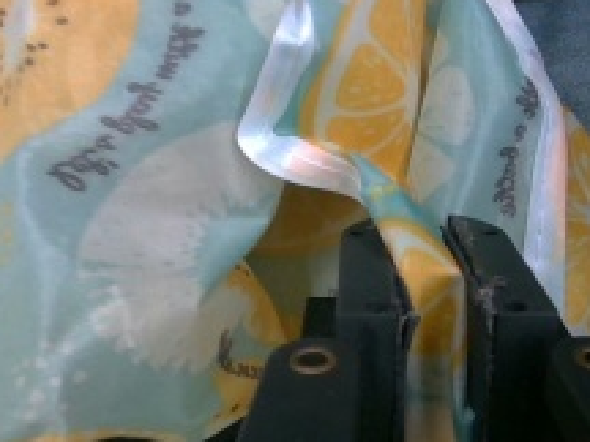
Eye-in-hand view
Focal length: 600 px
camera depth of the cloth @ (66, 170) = 88 mm
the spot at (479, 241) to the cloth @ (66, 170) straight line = 60 mm
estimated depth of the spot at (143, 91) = 88 mm
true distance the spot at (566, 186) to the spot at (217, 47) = 58 mm
